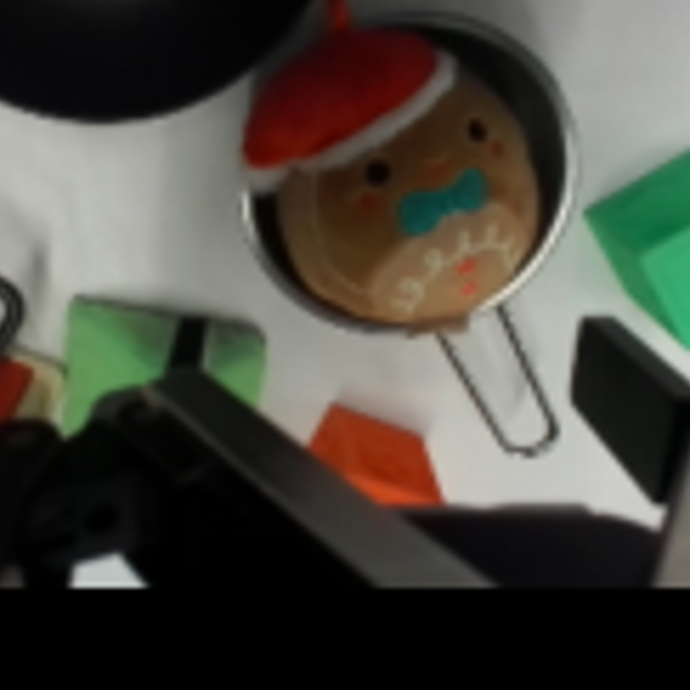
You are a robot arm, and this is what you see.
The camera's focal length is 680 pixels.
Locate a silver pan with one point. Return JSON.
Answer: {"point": [534, 138]}
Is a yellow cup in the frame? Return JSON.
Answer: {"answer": false}
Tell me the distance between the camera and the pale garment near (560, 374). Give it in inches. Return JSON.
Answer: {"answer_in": null}
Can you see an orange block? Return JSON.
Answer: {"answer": true}
